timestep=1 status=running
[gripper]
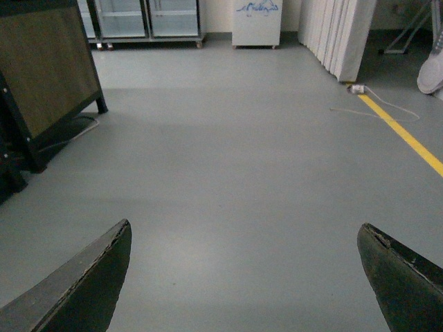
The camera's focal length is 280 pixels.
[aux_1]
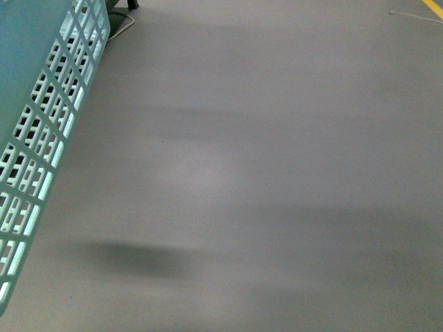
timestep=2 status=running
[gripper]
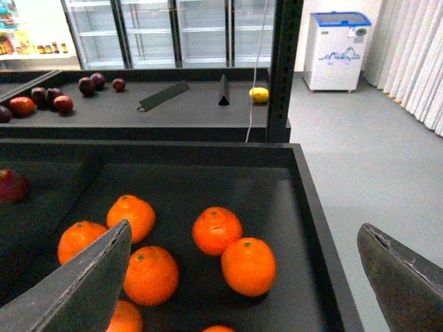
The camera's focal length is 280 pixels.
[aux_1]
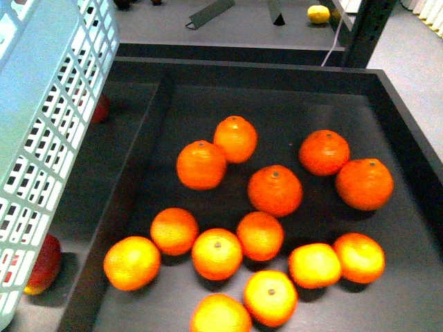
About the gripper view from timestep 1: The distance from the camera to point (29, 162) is 111.4 centimetres.
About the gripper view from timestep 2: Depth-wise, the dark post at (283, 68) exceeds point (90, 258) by 63.2 centimetres.
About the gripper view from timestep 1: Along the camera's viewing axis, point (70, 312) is 6.6 centimetres out.
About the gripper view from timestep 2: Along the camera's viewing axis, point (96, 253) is 7.8 centimetres out.
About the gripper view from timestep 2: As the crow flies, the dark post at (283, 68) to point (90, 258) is 72.1 centimetres.
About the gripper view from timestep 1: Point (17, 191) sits 101.0 centimetres from the camera.
